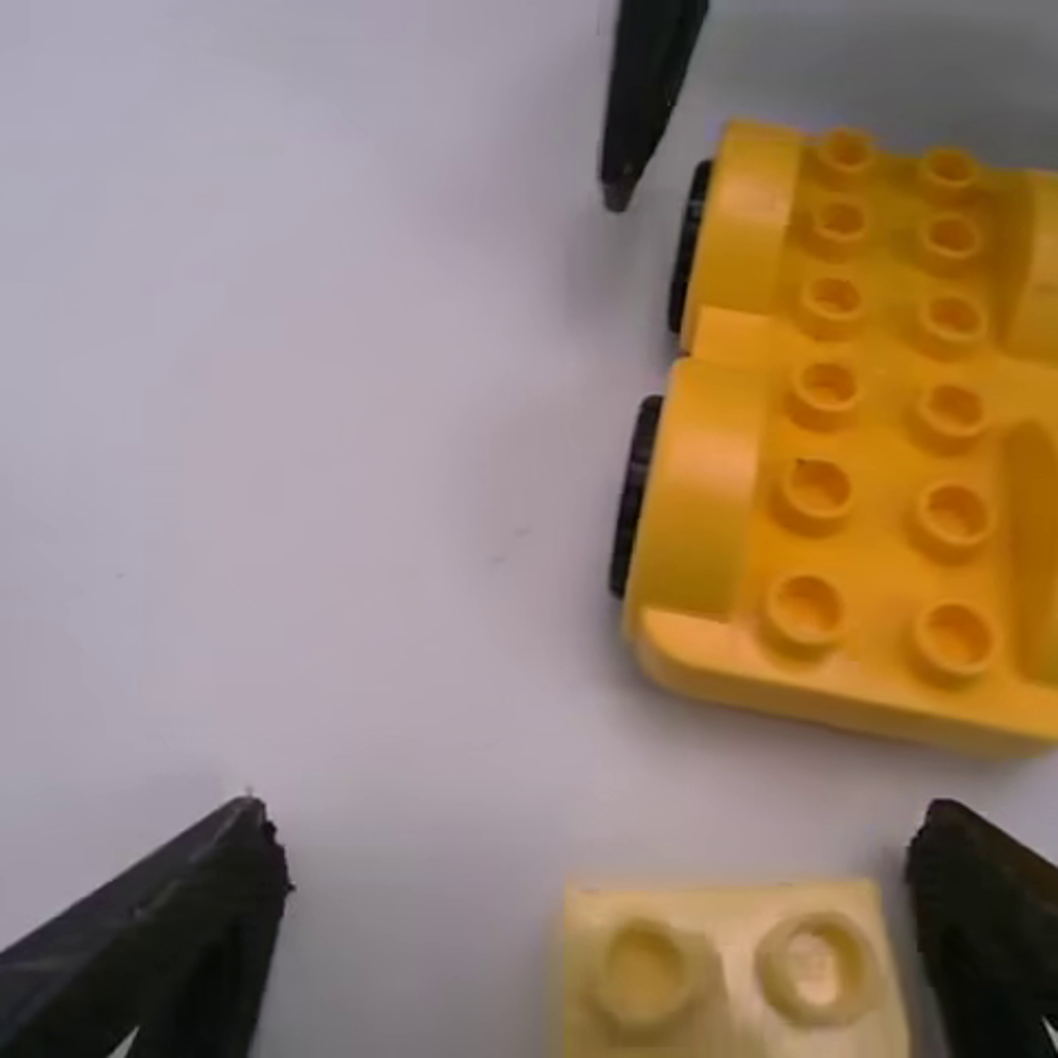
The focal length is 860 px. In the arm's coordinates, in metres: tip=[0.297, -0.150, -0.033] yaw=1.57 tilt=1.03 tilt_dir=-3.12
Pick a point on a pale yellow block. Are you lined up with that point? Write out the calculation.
Pale yellow block: pixel (739, 970)
Where the gripper would land if lowered straight down: (590, 866)
Error right in the picture ~ 0.014 m
Error up in the picture ~ -0.014 m
Picture right, in the arm's axes = (cos(yaw), sin(yaw)) = (cos(1.57), sin(1.57)) = (0.001, 1.000)
Picture up, in the arm's axes = (-sin(yaw), cos(yaw)) = (-1.000, 0.001)
Move = error right * picture right + error up * picture up = 0.014 * (0.001, 1.000) + (-0.014) * (-1.000, 0.001) = (0.014, 0.014) m
New position = tip + move = (0.297, -0.150) + (0.014, 0.014) = (0.311, -0.136) m
Length of the move = sqrt(0.014**2 + 0.014**2) = 0.01980 m
Lined up (within 0.02 m)? 0.01980 < 0.02, so yes
